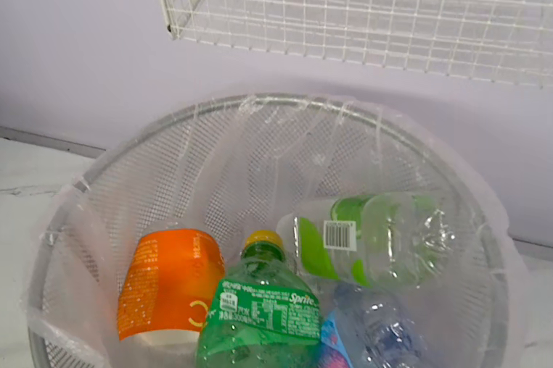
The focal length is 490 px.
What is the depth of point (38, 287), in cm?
27.6
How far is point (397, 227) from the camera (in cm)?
29.7
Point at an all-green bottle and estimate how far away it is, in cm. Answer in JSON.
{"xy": [257, 347], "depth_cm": 28.8}
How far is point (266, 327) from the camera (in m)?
0.301
